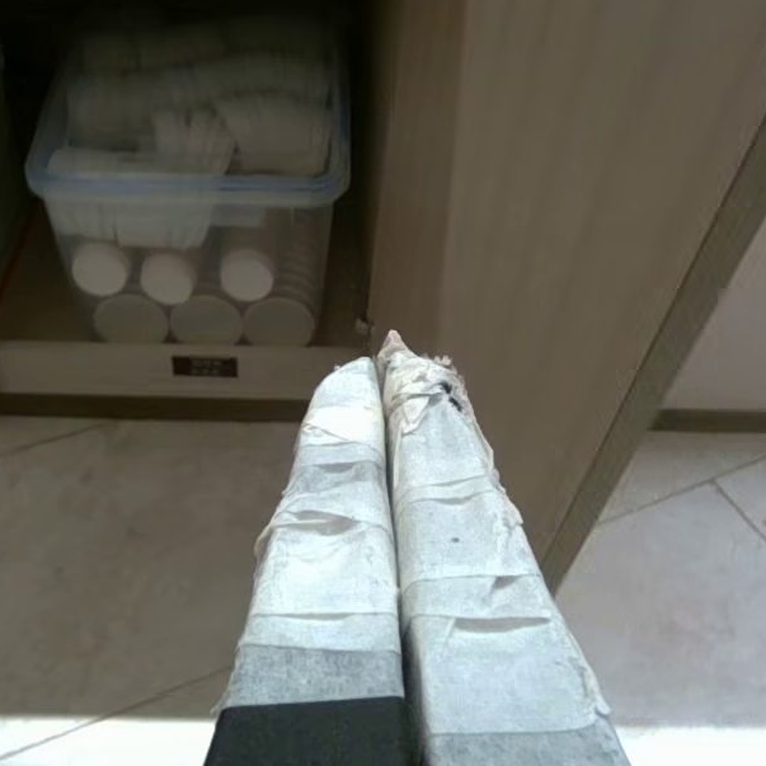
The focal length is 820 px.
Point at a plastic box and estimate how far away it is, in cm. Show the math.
Position in the image: (189, 247)
Opposite edges: (28, 180), (345, 185)
Apparent span = sqrt((345 - 28)^2 + (185 - 180)^2) = 317 px
Physical span ≈ 29.7 cm
Distance from the camera = focal length * physical span / apparent span = 820 * 29.7 / 317 = 76.8 cm
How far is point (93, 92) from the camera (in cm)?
87.4
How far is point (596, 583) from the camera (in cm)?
85.6
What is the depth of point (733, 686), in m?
0.785
